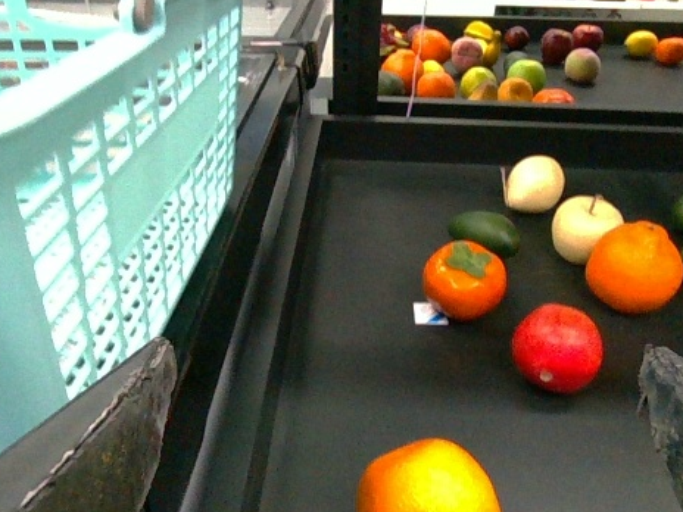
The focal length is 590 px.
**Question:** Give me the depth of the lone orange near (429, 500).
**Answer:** I'd say 37.6 centimeters.

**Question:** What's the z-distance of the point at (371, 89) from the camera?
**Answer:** Close to 113.8 centimeters.

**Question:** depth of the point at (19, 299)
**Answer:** It's roughly 19.9 centimeters from the lens.

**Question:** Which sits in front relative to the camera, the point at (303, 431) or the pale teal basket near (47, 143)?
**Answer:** Should be the pale teal basket near (47, 143).

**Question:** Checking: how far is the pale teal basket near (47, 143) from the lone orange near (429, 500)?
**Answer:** Straight line: 30.6 centimeters.

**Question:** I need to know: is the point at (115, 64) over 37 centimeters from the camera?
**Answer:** No

